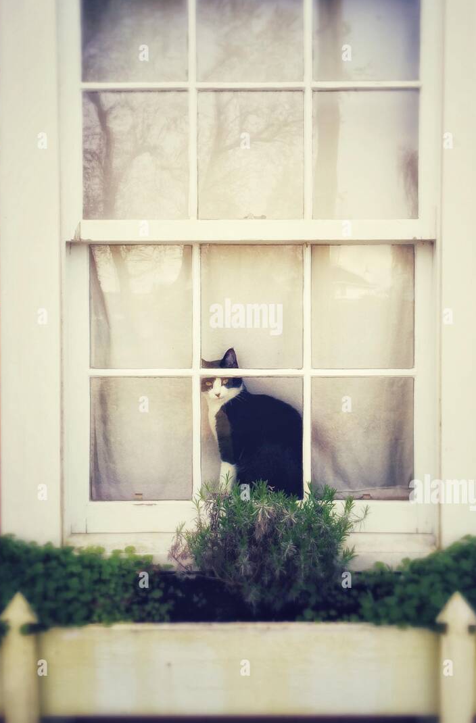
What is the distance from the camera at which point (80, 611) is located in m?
2.17

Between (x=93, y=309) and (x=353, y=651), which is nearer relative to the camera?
(x=353, y=651)

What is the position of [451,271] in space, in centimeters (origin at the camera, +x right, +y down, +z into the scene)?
(74, -31, 233)

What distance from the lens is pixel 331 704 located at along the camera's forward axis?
212 cm

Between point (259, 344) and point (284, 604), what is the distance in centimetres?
91

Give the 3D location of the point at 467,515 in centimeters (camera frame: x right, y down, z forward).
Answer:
(80, 54, 236)

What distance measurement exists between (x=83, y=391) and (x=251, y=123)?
1.16 m

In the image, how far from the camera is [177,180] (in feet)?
8.14

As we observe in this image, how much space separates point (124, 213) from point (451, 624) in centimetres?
177

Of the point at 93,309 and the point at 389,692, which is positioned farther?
the point at 93,309

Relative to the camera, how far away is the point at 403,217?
96.5 inches

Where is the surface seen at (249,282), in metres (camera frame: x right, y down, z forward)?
(0.04, -0.29, 2.50)

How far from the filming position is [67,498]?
2.50 m

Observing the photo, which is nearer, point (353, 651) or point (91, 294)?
point (353, 651)

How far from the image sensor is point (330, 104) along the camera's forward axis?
244 centimetres

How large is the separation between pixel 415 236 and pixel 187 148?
0.89 meters

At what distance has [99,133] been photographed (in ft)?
8.13

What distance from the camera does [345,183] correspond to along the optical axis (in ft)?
8.08

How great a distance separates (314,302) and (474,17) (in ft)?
3.63

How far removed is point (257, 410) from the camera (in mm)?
2509

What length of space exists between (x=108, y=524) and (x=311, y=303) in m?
1.11
